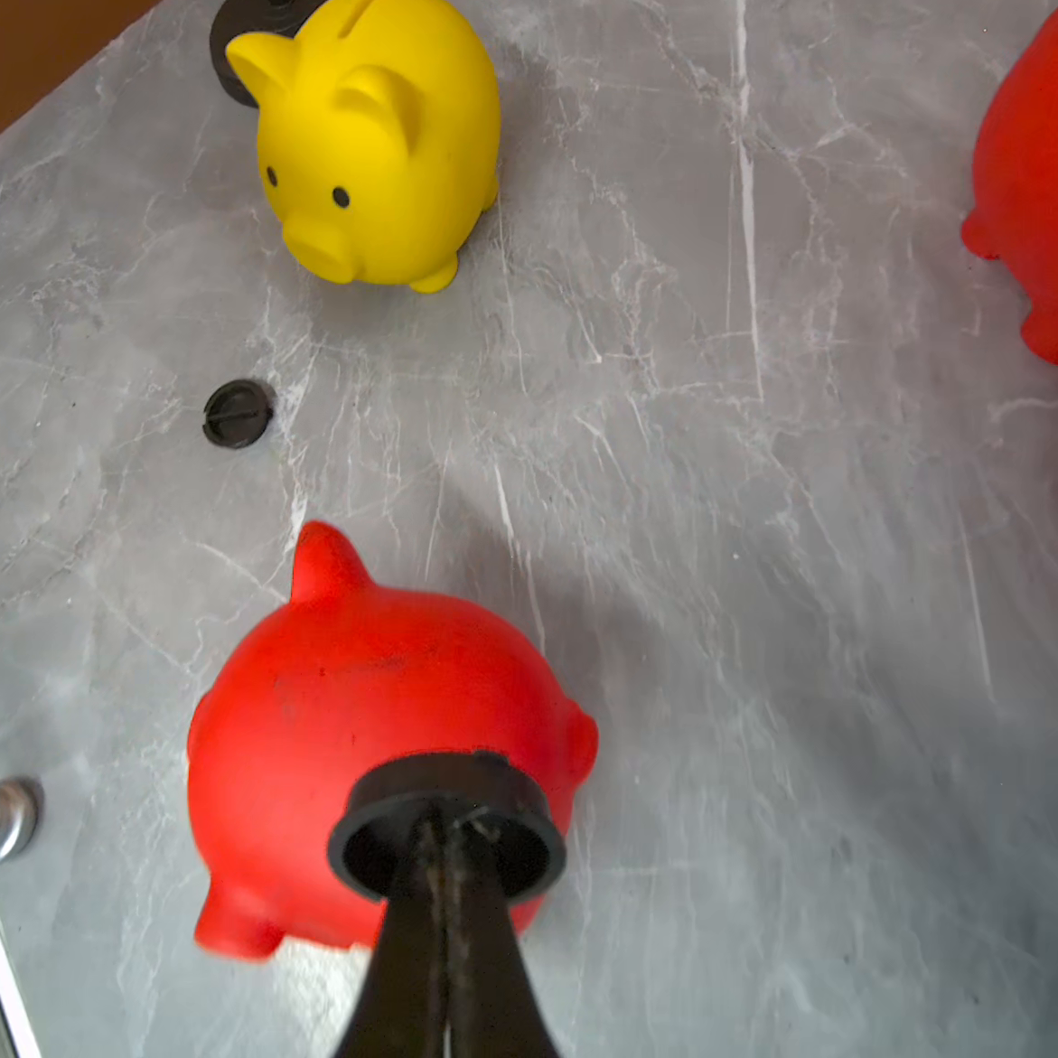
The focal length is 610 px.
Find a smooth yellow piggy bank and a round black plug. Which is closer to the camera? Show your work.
Smooth yellow piggy bank: at (380, 135), depth: about 22.6 cm
Round black plug: at (398, 802), depth: about 8.6 cm
Depths: 8.6 < 22.6
Answer: round black plug
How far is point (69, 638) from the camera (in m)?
0.293
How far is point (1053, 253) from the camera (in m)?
0.210
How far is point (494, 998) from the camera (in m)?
0.062
